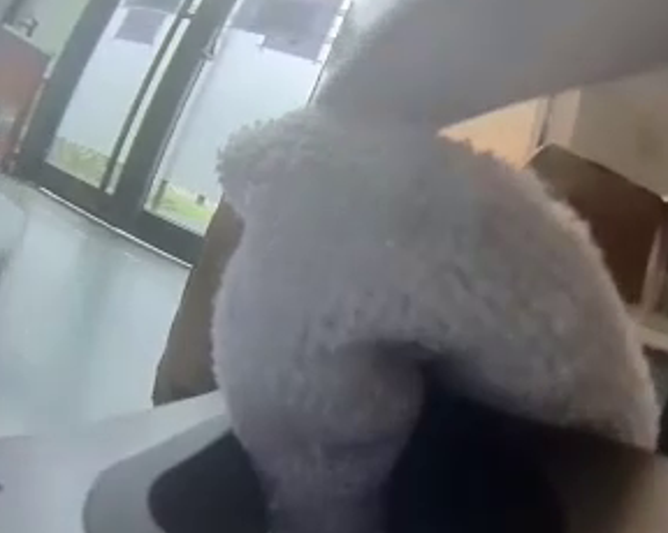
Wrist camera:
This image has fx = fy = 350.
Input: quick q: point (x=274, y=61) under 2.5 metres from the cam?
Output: yep
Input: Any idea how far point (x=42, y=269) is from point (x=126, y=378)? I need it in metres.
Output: ~0.8 metres
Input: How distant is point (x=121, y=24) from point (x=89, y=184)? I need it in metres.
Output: ~1.0 metres
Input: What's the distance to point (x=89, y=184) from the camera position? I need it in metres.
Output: ~1.7 metres
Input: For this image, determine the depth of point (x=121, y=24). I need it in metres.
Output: ~1.6 metres
